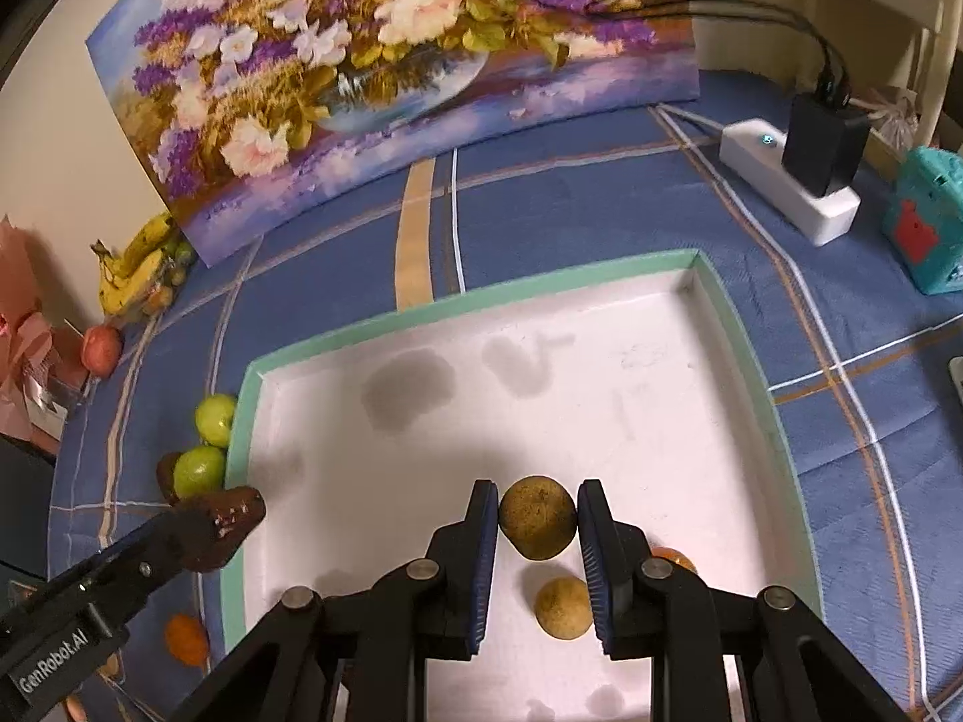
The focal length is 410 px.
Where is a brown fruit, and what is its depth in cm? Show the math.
Position in the image: (536, 513)
Endpoints: (510, 540), (567, 492)
Span in pixels = √((567 − 510)² + (540 − 492)²) = 75 px
True span ≈ 2.2 cm
Distance = focal length × true span ÷ span in pixels = 410 × 2.2 ÷ 75 = 12.0 cm
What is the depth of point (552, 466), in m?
0.189
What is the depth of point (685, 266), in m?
0.201
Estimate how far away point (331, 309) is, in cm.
26.4
